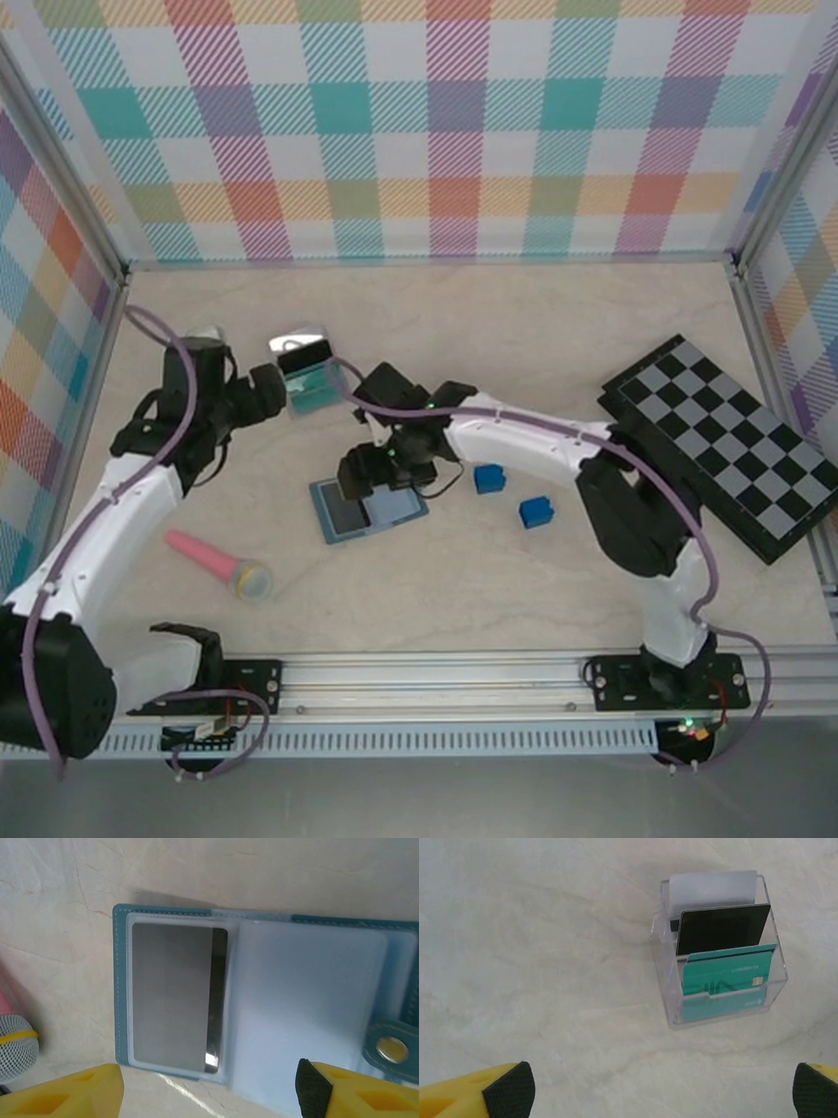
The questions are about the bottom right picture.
the white card located at <716, 888> horizontal side vs hand:
right
the black card located at <724, 931> horizontal side vs hand:
right
the teal-green card located at <728, 973> horizontal side vs hand:
right
TCP approach offset of the black card located at <724, 931> (centimetres):
18.8
Up or down in image to aim the fingers at the white card located at <716, 888>:
up
remaining TCP advance to the white card located at <716, 888> (centimetres):
20.2
